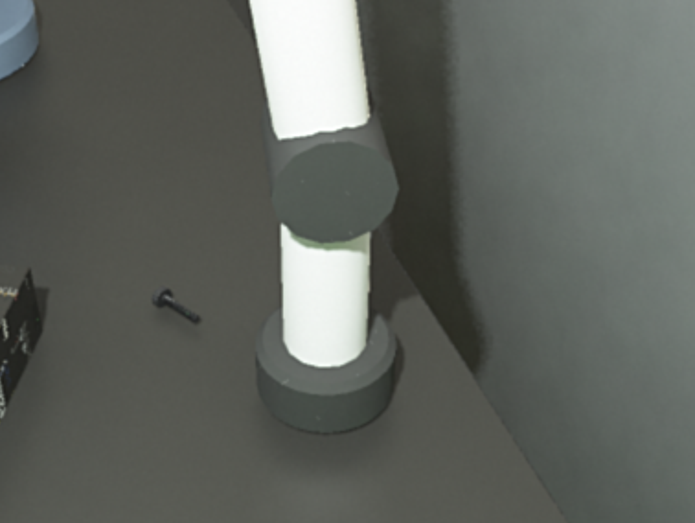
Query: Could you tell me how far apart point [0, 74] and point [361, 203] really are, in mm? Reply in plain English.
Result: The distance of point [0, 74] from point [361, 203] is about 436 mm.
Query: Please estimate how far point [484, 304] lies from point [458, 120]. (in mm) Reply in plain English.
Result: Point [484, 304] and point [458, 120] sit about 168 mm from each other.
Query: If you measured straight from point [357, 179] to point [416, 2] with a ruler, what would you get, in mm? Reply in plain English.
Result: distance from point [357, 179] to point [416, 2] is roughly 570 mm
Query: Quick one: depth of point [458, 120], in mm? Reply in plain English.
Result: The z-distance from the camera to point [458, 120] is 990 mm.
